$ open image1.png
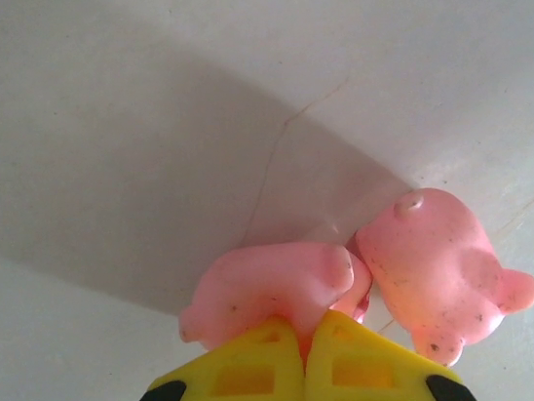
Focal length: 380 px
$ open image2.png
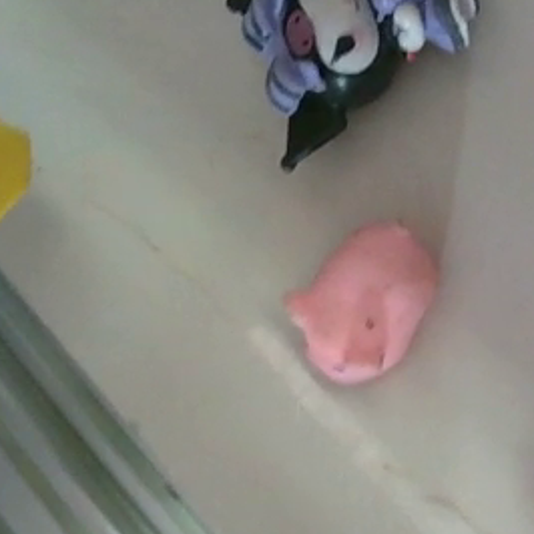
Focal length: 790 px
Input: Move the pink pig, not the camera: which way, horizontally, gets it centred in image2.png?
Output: left
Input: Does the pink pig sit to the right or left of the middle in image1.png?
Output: right
